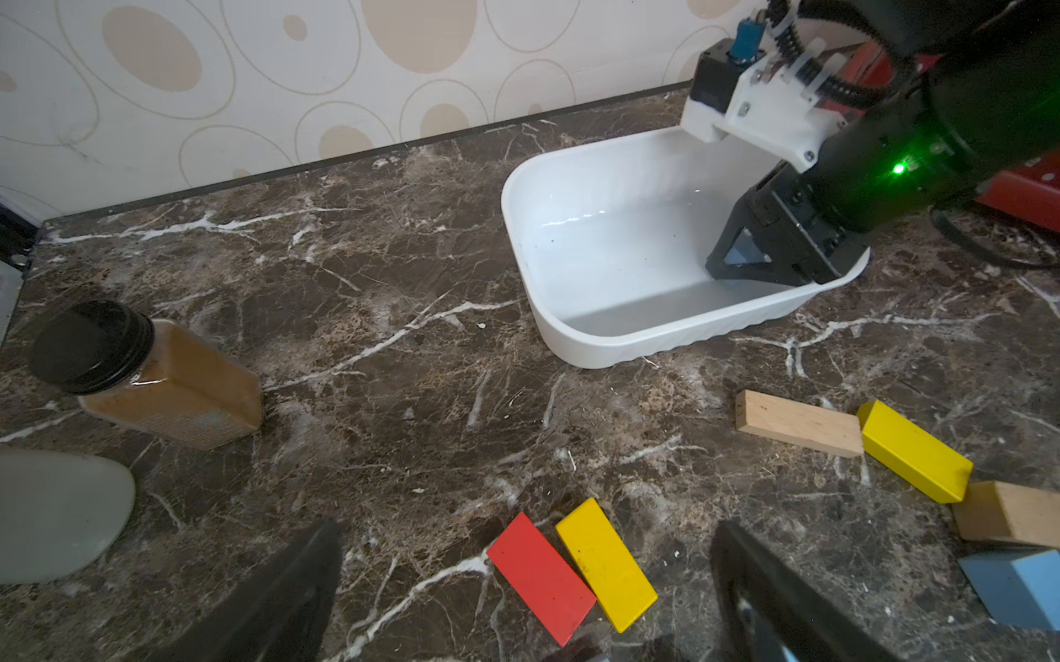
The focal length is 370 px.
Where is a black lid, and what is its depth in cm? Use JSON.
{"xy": [89, 347], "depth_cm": 17.2}
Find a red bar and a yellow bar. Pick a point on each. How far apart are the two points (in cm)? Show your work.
Red bar: at (542, 577), depth ≈ 20.8 cm
Yellow bar: at (605, 564), depth ≈ 21.2 cm
Gap across the image ≈ 3.7 cm
Depth gap = 21.2 - 20.8 = 0.4 cm
Total distance = √(gap across the image² + depth gap²) = √(3.7² + 0.4²) = 3.7 cm
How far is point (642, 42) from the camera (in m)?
0.435
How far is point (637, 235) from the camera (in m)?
0.336
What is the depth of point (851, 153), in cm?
19.4
